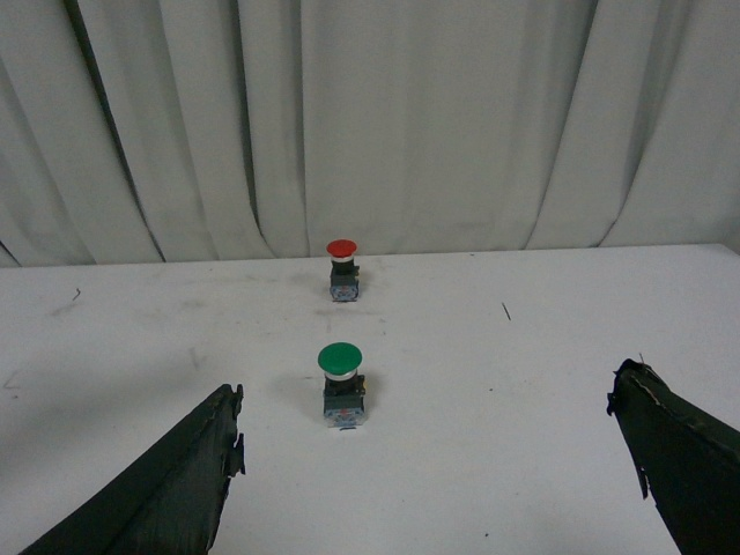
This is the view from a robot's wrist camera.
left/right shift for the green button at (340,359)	left: 0.035 meters
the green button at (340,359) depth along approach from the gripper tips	0.233 meters
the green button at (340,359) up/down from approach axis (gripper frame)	down: 0.184 meters
